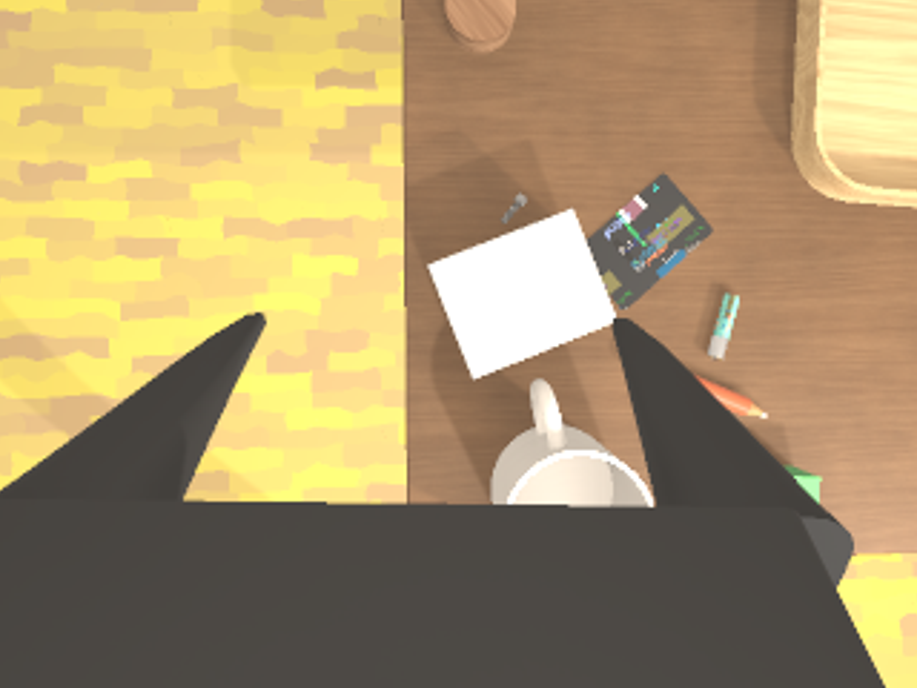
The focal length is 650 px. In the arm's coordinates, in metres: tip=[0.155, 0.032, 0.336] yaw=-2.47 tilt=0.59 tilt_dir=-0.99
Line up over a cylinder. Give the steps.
Cylinder: pixel (479, 10)
Going straight down, the gripper lands at: (444, 321)
Offset right in the image ≈ 0.021 m
Offset up in the image ≈ 0.204 m
Image right, in the arm's axes = (cos(yaw), sin(yaw)) = (cos(-2.47), sin(-2.47)) = (-0.783, -0.622)
Image up, in the arm's axes = (-sin(yaw), cos(yaw)) = (0.622, -0.783)
Move = offset right × image right + offset up × image up = 0.021 × (-0.783, -0.622) + 0.204 × (0.622, -0.783) = (0.110, -0.173) m
Goal = tip + move = (0.155, 0.032) + (0.110, -0.173) = (0.265, -0.141) m
Length of the move = √(0.110² + (-0.173)²) = 0.205 m
Already lined up (within 0.02 m)? 0.205 ≥ 0.02, so no
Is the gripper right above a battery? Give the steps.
Battery: pixel (723, 325)
Going straight down, the gripper lands at: (444, 321)
Offset right in the image ≈ 0.189 m
Offset up in the image ≈ 0.000 m
Image right, in the arm's axes = (cos(yaw), sin(yaw)) = (cos(-2.47), sin(-2.47)) = (-0.783, -0.622)
Image up, in the arm's axes = (-sin(yaw), cos(yaw)) = (0.622, -0.783)
Move = offset right × image right + offset up × image up = 0.189 × (-0.783, -0.622) + 0.000 × (0.622, -0.783) = (-0.148, -0.118) m
Goal = tip + move = (0.155, 0.032) + (-0.148, -0.118) = (0.007, -0.086) m
Length of the move = √((-0.148)² + (-0.118)²) = 0.189 m
Lined up (within 0.02 m)? 0.189 ≥ 0.02, so no
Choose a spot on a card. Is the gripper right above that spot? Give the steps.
Card: pixel (646, 242)
Going straight down, the gripper lands at: (444, 321)
Offset right in the image ≈ 0.138 m
Offset up in the image ≈ 0.056 m
Image right, in the arm's axes = (cos(yaw), sin(yaw)) = (cos(-2.47), sin(-2.47)) = (-0.783, -0.622)
Image up, in the arm's axes = (-sin(yaw), cos(yaw)) = (0.622, -0.783)
Move = offset right × image right + offset up × image up = 0.138 × (-0.783, -0.622) + 0.056 × (0.622, -0.783) = (-0.073, -0.130) m
Goal = tip + move = (0.155, 0.032) + (-0.073, -0.130) = (0.082, -0.098) m
Length of the move = √((-0.073)² + (-0.130)²) = 0.149 m
Lined up (within 0.02 m)? 0.149 ≥ 0.02, so no
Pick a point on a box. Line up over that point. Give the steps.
Box: pixel (522, 293)
Going straight down, the gripper lands at: (444, 321)
Offset right in the image ≈ 0.047 m
Offset up in the image ≈ 0.017 m
Image right, in the arm's axes = (cos(yaw), sin(yaw)) = (cos(-2.47), sin(-2.47)) = (-0.783, -0.622)
Image up, in the arm's axes = (-sin(yaw), cos(yaw)) = (0.622, -0.783)
Move = offset right × image right + offset up × image up = 0.047 × (-0.783, -0.622) + 0.017 × (0.622, -0.783) = (-0.026, -0.043) m
Goal = tip + move = (0.155, 0.032) + (-0.026, -0.043) = (0.129, -0.011) m
Length of the move = √((-0.026)² + (-0.043)²) = 0.050 m
Already lined up (within 0.02 m)? 0.050 ≥ 0.02, so no
